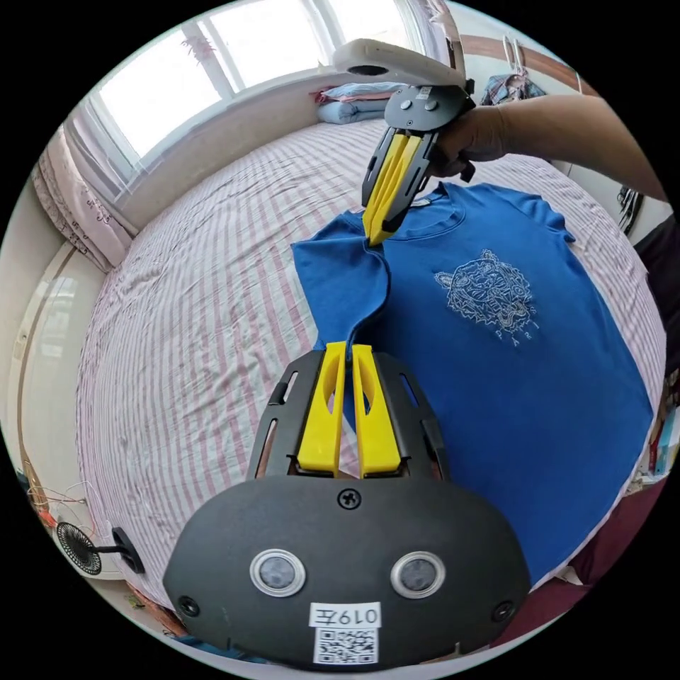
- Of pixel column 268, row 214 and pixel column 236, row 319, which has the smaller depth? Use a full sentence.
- Between pixel column 268, row 214 and pixel column 236, row 319, the one closer to the camera is pixel column 236, row 319.
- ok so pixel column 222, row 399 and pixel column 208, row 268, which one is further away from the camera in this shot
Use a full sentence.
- Of pixel column 222, row 399 and pixel column 208, row 268, the more remote from the camera is pixel column 208, row 268.
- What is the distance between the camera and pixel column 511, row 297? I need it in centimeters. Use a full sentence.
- The camera sees pixel column 511, row 297 at a depth of 22.6 centimeters.
